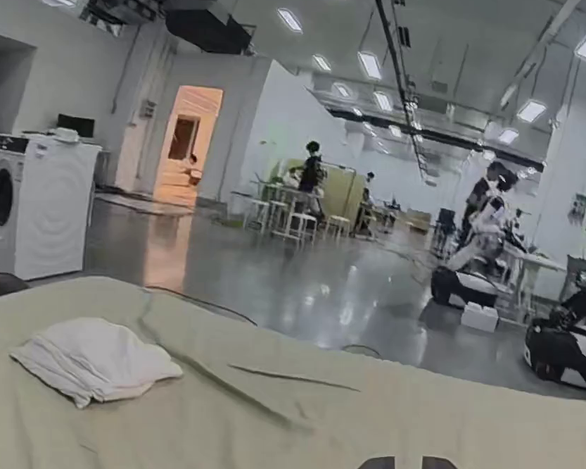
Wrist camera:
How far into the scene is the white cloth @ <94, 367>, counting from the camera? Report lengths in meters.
0.60
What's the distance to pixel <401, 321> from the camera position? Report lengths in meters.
3.03
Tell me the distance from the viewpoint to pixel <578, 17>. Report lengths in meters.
4.51
